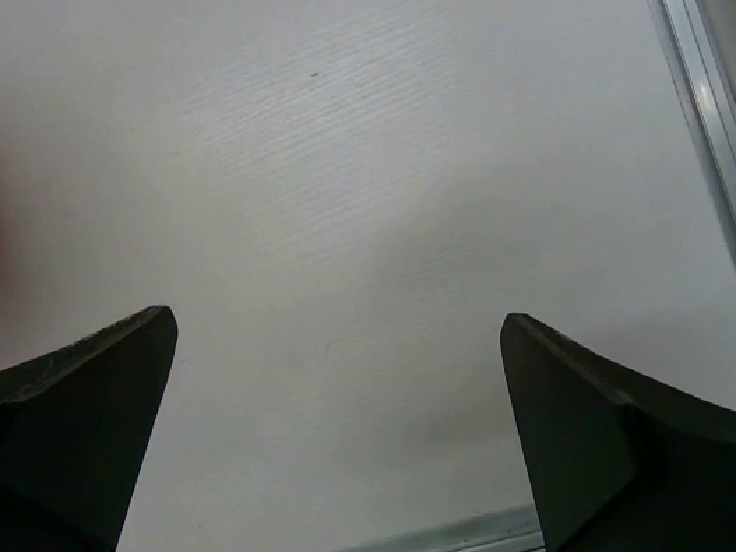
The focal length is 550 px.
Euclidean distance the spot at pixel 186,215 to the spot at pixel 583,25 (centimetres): 27
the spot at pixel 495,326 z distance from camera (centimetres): 34
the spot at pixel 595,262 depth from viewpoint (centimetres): 33
